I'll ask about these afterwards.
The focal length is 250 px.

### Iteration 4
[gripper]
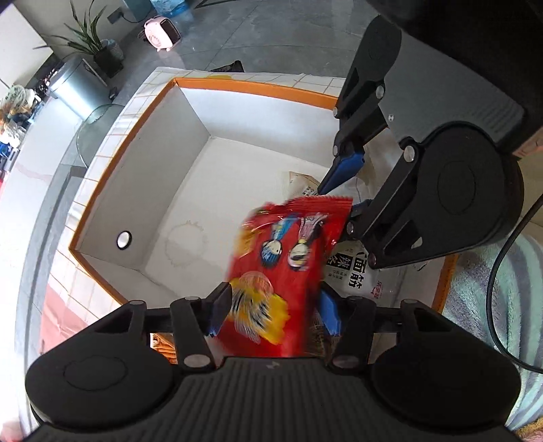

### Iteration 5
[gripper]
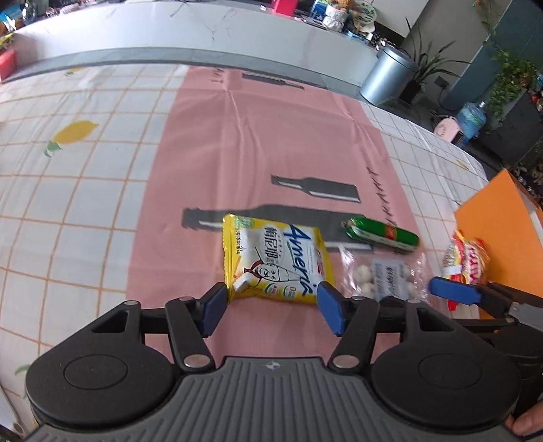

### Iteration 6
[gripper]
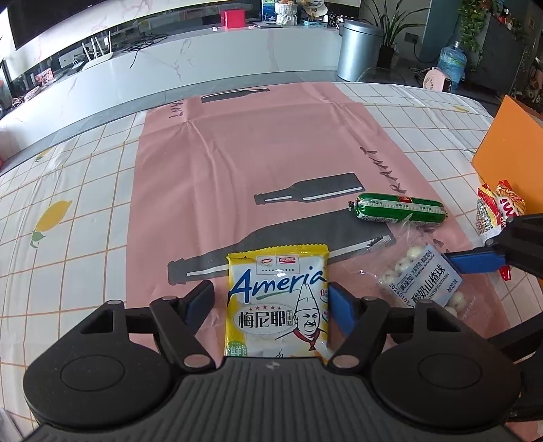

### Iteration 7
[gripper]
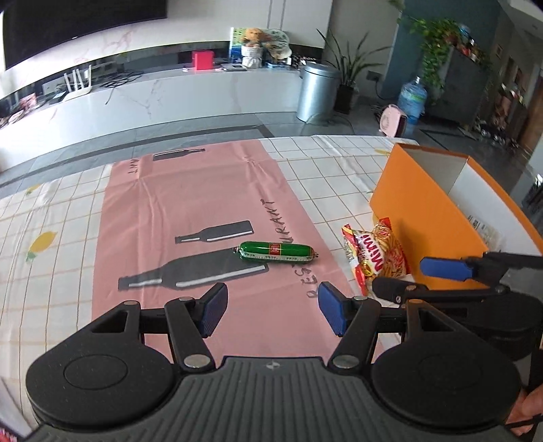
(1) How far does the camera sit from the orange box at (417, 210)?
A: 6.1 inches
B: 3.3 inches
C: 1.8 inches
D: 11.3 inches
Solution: D
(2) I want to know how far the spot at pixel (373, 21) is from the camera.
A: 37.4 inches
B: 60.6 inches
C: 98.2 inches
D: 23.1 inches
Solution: B
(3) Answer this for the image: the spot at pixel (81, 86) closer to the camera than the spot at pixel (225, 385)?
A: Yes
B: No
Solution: B
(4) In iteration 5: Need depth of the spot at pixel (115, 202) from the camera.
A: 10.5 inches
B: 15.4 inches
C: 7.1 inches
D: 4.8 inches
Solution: C
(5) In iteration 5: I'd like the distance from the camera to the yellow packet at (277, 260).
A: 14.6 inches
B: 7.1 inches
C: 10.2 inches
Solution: B
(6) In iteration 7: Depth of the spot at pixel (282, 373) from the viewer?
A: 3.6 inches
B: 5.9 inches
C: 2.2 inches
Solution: C
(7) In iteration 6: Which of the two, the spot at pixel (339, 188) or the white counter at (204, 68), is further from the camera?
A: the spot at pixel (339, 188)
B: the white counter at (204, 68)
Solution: B
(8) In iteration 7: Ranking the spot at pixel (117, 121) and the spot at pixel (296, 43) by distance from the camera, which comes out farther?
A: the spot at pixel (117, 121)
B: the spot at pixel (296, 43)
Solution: B
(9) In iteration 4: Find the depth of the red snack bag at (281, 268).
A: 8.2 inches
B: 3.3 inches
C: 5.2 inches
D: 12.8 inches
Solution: C
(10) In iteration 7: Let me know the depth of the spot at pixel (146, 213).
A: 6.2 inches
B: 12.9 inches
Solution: B
